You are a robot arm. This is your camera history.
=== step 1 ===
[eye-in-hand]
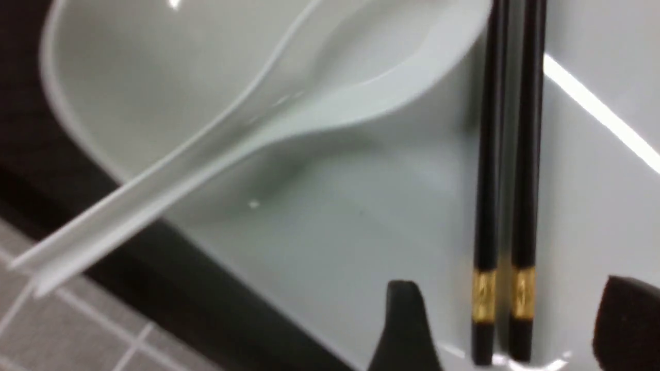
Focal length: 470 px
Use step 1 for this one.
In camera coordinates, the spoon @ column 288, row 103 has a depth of 17.1 centimeters.
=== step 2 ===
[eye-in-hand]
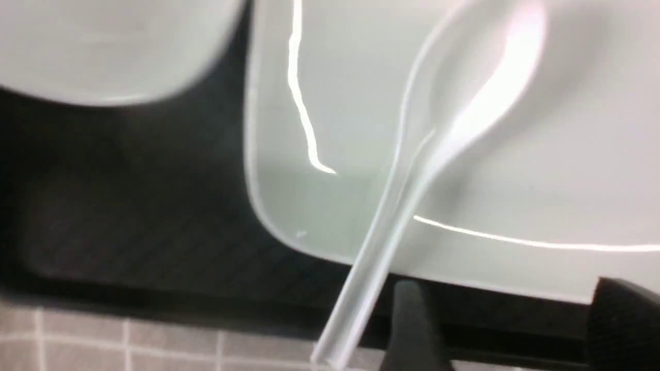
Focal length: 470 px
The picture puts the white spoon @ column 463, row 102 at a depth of 19.9 centimeters.
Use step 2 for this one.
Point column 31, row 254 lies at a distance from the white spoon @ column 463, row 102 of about 22.1 centimeters.
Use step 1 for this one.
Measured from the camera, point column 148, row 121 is 17.4 centimeters away.
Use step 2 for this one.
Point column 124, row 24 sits 20.6 centimeters from the camera.
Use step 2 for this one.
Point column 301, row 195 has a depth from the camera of 21.4 centimeters.
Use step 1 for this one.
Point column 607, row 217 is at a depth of 18.0 centimeters.
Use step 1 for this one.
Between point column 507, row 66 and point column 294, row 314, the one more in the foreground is point column 507, row 66.
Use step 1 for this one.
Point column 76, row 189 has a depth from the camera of 18.1 centimeters.
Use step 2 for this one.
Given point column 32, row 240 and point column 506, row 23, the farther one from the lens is point column 32, row 240.
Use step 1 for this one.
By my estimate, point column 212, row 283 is 18.9 centimeters from the camera.
